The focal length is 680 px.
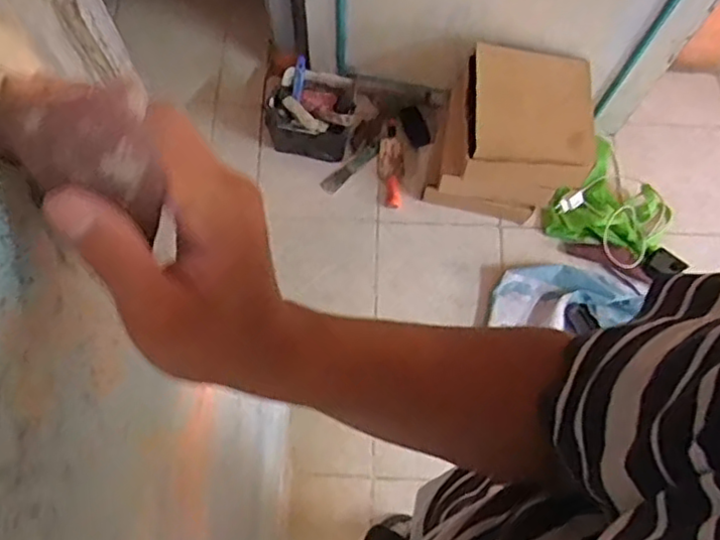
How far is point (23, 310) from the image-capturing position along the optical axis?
0.920 feet

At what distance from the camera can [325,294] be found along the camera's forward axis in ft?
5.828

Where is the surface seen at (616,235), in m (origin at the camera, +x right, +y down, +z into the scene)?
(0.632, -0.086, 1.672)

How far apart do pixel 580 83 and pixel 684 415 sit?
1.373 m

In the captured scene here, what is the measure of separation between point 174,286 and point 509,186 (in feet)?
4.595

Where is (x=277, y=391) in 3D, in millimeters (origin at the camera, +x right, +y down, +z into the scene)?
(-40, 60, 333)

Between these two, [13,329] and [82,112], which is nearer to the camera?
[82,112]

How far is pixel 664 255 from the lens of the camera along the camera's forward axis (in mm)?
1693

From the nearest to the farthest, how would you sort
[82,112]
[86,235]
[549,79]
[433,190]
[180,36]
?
[82,112] → [86,235] → [549,79] → [433,190] → [180,36]

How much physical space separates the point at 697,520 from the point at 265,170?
1583 millimetres

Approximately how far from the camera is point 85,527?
36.5 cm

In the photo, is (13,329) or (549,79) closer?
(13,329)

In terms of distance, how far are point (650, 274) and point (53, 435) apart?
161.4 cm

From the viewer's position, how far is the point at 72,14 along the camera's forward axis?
323 mm

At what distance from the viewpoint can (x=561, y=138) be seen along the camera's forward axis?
149.4 centimetres

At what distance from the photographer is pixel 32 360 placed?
0.290 meters

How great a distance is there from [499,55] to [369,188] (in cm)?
45.7

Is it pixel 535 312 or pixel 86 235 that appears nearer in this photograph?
pixel 86 235

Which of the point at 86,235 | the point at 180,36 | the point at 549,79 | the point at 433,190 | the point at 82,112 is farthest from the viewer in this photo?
the point at 180,36

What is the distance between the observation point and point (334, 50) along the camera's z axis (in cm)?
168.4

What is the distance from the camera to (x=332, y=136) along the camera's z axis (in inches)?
66.42

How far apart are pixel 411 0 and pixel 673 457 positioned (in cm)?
137.8

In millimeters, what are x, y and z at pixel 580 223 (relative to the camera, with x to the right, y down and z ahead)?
(541, -115, 1667)
